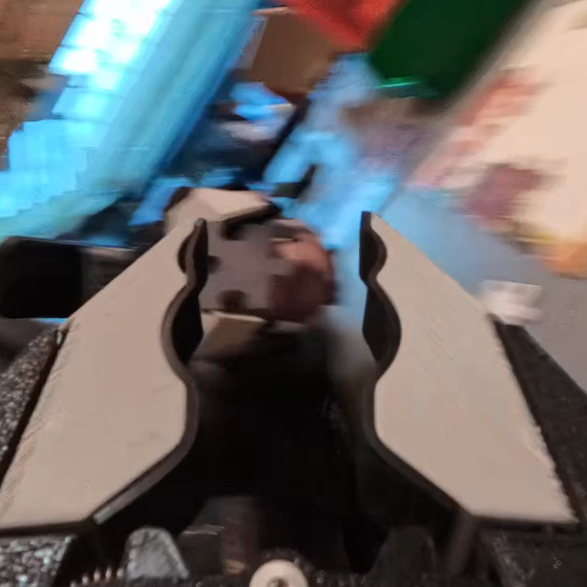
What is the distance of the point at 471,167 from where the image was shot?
42.6cm

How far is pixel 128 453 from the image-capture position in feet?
0.232

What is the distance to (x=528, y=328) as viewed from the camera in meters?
0.260

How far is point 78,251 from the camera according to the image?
29.0cm

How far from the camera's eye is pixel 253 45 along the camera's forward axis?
130.0 centimetres

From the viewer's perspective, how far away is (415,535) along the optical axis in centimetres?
6.1

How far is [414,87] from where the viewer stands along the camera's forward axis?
59.4 cm

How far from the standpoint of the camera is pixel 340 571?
0.254 metres

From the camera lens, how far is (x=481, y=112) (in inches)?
18.72
